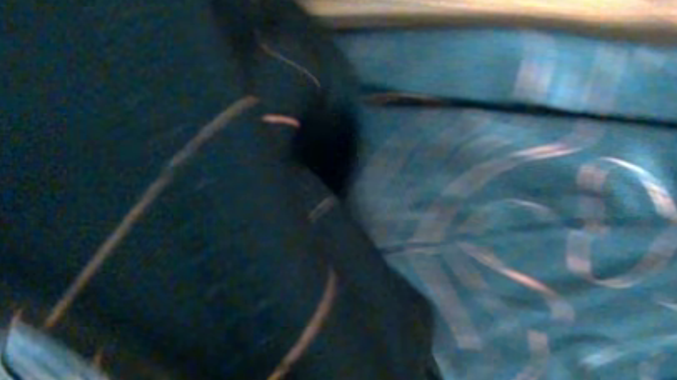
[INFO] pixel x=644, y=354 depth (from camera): 22.9 cm
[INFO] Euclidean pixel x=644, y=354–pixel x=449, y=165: 13.4 cm
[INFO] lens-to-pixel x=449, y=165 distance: 18.9 cm
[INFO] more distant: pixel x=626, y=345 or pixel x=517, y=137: pixel x=626, y=345
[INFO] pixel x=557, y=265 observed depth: 20.9 cm
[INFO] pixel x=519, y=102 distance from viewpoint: 19.8 cm
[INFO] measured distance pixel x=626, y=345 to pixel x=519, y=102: 12.1 cm
